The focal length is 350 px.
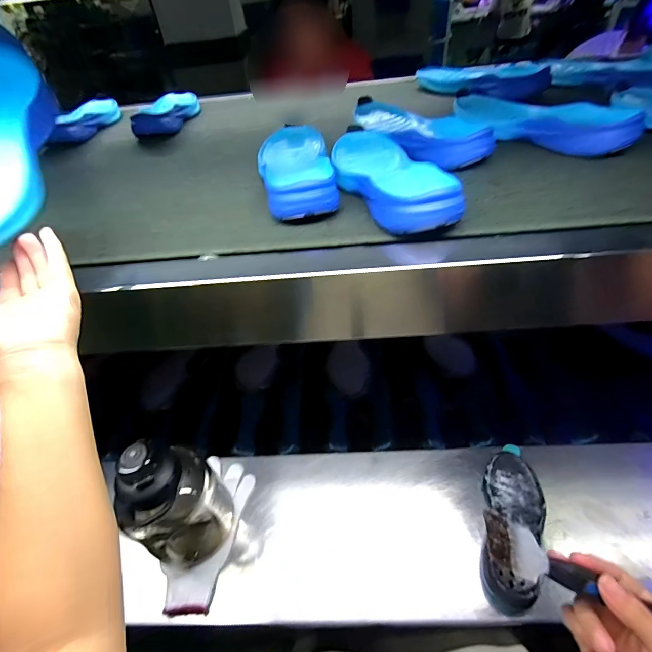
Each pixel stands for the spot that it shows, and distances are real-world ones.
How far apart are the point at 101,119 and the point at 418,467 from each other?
1.006 meters

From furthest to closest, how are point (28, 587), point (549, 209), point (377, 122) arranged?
point (377, 122)
point (549, 209)
point (28, 587)

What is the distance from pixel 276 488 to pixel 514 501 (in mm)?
388

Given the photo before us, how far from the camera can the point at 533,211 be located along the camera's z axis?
389 mm

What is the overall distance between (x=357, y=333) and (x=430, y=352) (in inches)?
7.07

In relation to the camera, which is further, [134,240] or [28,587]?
[134,240]

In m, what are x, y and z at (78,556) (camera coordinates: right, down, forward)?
(-0.160, 0.149, 0.226)

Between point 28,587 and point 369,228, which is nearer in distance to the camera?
point 28,587

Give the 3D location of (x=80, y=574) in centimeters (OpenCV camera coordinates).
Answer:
(-15.6, 15.8, 22.2)

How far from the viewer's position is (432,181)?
0.374 meters

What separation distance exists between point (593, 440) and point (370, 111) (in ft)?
2.469

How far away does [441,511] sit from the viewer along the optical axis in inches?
22.47

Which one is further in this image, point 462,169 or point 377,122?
point 377,122

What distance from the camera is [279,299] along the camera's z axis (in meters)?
0.753

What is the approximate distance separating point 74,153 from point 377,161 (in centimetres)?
61.4

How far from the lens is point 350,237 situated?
387 millimetres

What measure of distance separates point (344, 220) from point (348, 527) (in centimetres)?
49.3

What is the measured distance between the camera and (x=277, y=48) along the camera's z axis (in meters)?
1.224

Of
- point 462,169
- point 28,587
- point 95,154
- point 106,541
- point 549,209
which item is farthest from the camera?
point 95,154

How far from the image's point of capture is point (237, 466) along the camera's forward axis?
632mm

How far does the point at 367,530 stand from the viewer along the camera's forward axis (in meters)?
0.582

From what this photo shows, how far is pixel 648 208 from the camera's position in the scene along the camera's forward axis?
37.3cm

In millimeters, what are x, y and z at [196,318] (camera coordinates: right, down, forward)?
(-230, -13, 621)
